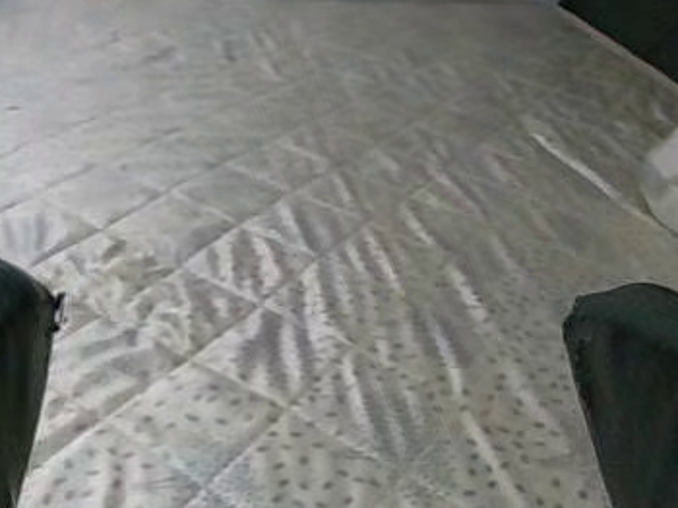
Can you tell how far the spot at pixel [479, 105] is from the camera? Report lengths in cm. about 114.0 cm
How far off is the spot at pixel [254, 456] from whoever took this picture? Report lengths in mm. about 551 mm
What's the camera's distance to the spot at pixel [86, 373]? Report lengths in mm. about 592 mm
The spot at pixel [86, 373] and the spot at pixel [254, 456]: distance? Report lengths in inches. about 5.9 in
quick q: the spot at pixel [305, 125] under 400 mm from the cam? nope
